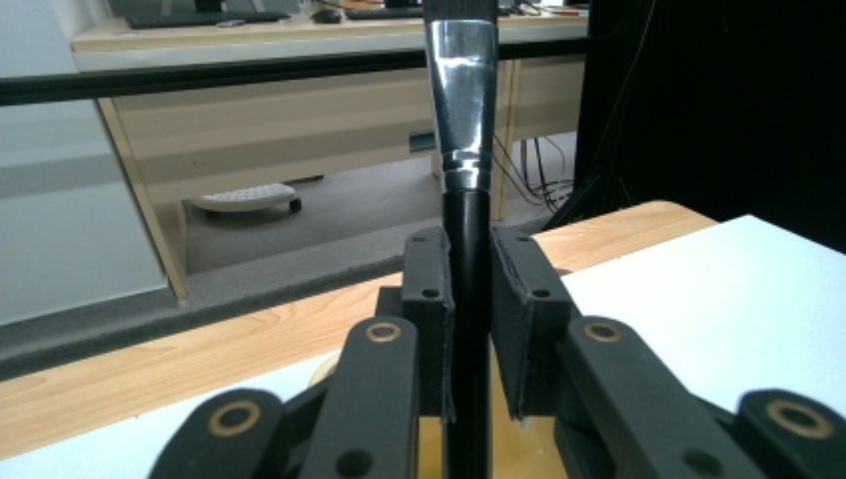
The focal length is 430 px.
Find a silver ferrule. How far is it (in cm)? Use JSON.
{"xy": [461, 42], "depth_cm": 9.4}
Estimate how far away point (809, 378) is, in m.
0.28
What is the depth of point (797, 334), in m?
0.32
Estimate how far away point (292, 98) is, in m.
1.24
